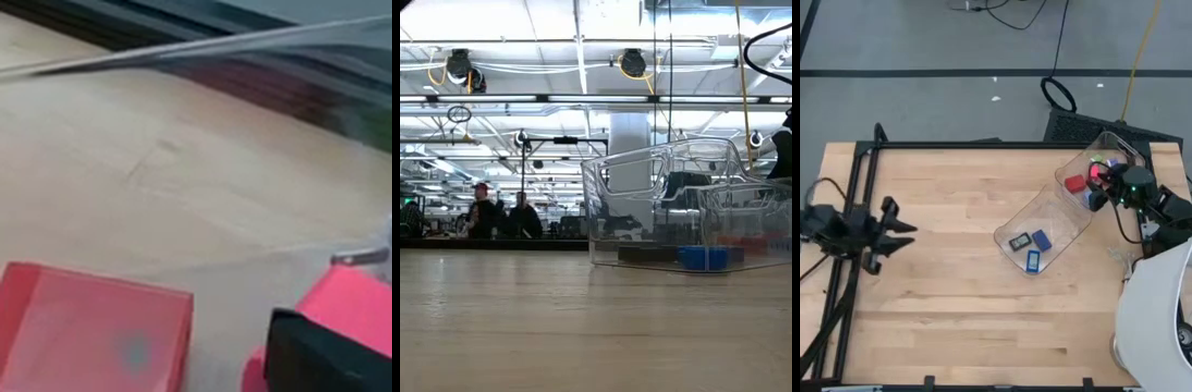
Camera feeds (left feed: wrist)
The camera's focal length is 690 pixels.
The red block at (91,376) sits 17.3 cm from the camera.
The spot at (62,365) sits 17.4 cm from the camera.
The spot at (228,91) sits 28.8 cm from the camera.
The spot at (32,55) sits 30.3 cm from the camera.
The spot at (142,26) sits 29.4 cm from the camera.
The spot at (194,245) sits 23.7 cm from the camera.
